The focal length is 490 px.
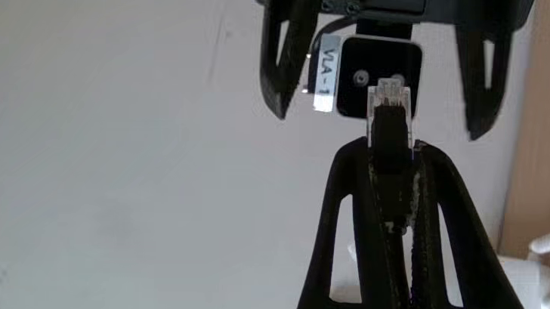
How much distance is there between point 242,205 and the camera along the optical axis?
1.789ft

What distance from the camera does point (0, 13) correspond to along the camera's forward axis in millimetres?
572

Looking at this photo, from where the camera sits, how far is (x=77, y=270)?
51.6 cm

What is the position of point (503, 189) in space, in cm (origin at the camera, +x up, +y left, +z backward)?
(-4.3, -28.9, -58.4)

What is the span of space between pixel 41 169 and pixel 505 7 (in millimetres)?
495

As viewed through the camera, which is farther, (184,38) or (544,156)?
(184,38)

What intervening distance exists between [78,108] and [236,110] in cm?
16.2

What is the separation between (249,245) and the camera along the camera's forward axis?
21.10 inches

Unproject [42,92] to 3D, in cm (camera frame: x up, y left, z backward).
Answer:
(6.4, 23.8, -55.6)

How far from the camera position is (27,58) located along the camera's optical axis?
563 millimetres

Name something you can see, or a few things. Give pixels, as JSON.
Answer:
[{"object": "ethernet cable", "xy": [389, 118]}]

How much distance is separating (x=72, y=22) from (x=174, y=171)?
19.9 centimetres

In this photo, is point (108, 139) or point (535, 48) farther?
point (535, 48)

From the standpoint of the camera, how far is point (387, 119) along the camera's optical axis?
11.8cm

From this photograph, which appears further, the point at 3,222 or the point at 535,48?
the point at 535,48

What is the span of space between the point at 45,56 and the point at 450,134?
46.7 cm

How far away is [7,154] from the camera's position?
0.537 meters

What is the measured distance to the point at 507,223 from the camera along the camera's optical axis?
0.560 meters
